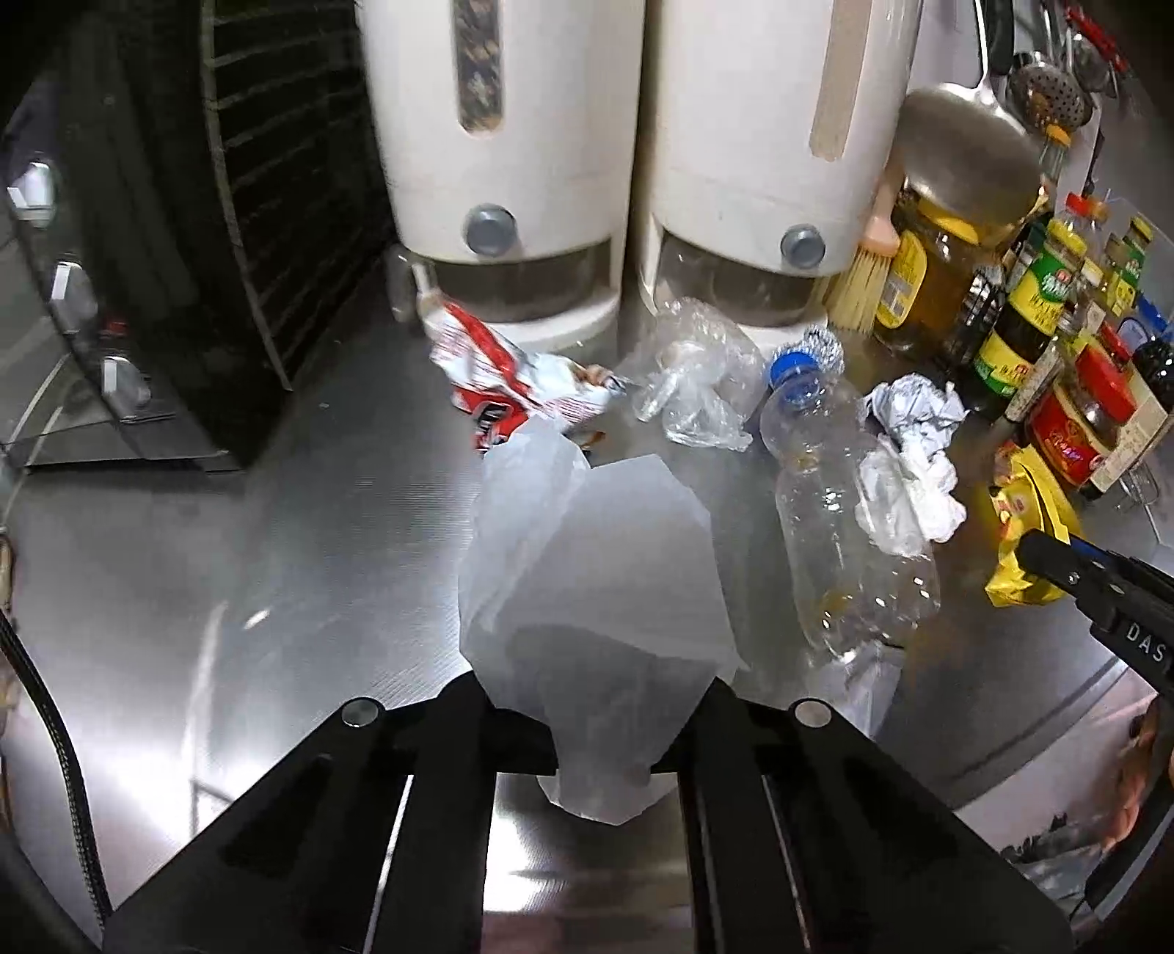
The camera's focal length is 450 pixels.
Is the trash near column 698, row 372 narrow enough to fit between the fingers when they open to 10cm?
yep
The white tissue wad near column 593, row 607 stays where it is. Does the trash need to move up or down in the image to get there?
down
Taking the trash as the reference, is the white tissue wad farther or closer from the camera's point of view?
closer
